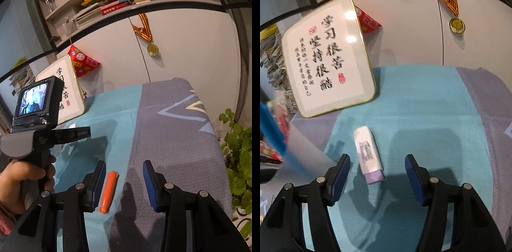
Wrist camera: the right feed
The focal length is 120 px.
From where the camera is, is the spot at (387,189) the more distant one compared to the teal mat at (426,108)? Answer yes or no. No
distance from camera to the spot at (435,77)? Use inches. 9.2 in
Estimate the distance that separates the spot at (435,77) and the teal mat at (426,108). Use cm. 10.5 cm
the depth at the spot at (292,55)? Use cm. 16.5 cm
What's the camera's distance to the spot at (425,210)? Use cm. 9.9 cm
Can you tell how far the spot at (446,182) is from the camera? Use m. 0.112 m
